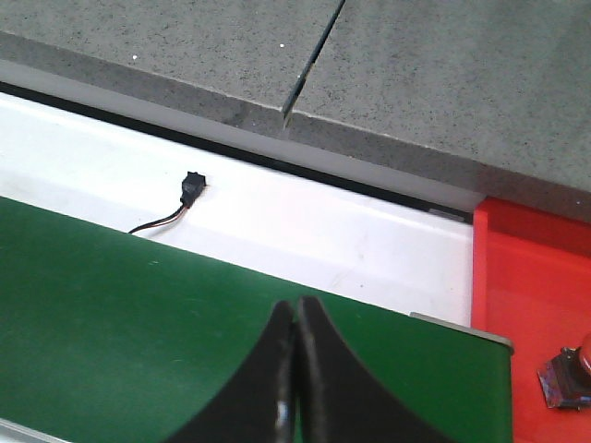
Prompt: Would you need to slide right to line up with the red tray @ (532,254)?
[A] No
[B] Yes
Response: B

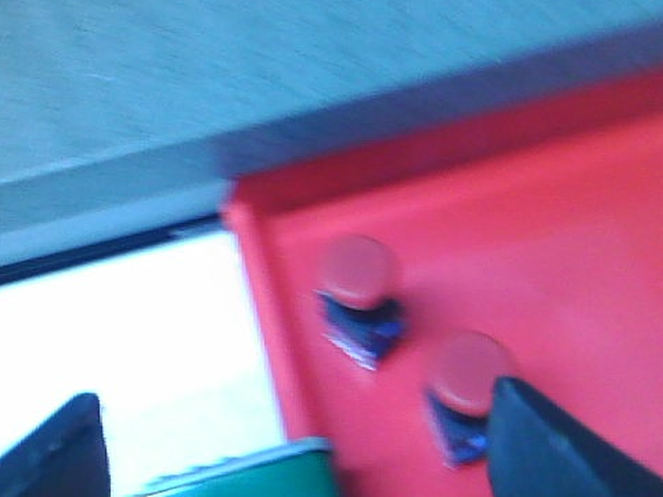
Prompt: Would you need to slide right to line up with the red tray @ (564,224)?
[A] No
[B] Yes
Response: B

